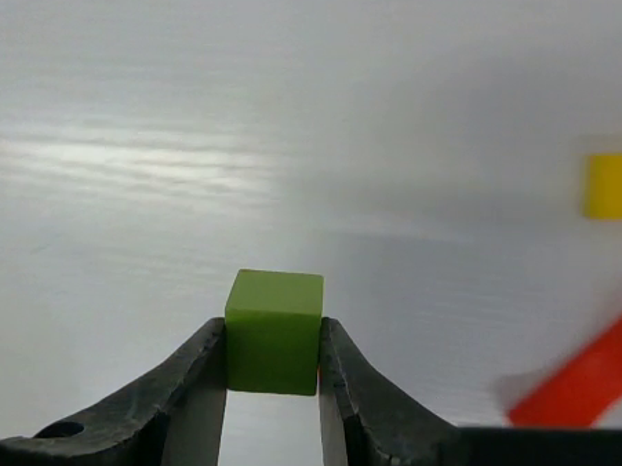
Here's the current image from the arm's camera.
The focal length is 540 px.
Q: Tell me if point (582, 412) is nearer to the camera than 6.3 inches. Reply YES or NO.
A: NO.
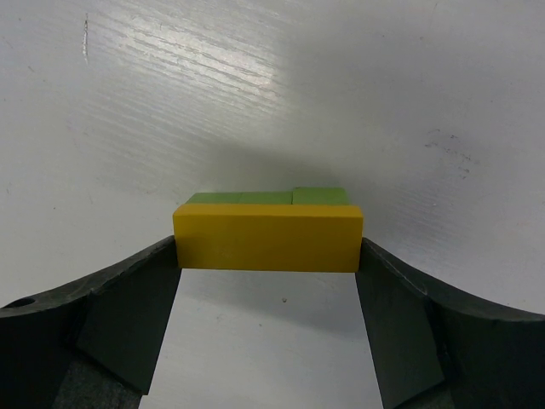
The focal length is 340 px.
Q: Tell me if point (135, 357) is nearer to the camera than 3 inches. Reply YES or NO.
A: NO.
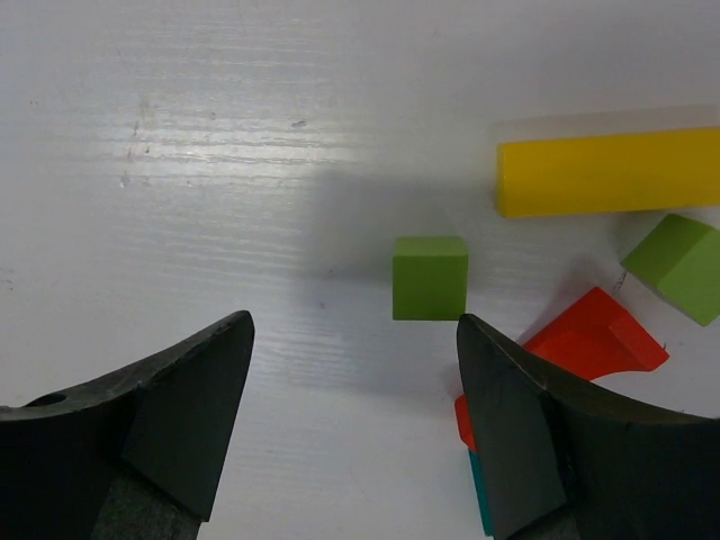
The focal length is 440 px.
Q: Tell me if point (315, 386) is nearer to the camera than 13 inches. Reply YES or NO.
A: YES.
